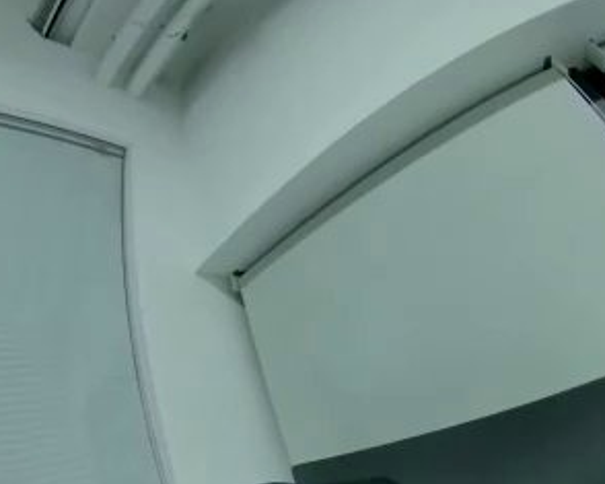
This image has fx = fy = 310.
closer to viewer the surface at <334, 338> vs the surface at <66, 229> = surface at <334, 338>
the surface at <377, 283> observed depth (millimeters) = 595
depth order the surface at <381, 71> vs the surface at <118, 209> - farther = surface at <118, 209>
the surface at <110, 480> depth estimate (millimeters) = 553
